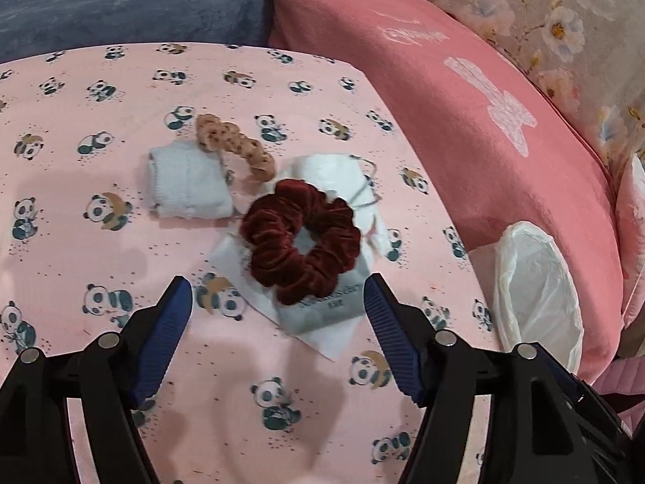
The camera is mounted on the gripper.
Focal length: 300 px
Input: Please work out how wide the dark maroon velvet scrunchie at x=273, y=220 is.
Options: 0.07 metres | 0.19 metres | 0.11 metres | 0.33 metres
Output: 0.07 metres
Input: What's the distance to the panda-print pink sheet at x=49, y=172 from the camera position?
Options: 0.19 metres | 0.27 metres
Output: 0.19 metres
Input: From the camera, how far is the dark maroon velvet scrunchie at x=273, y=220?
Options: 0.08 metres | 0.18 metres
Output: 0.18 metres
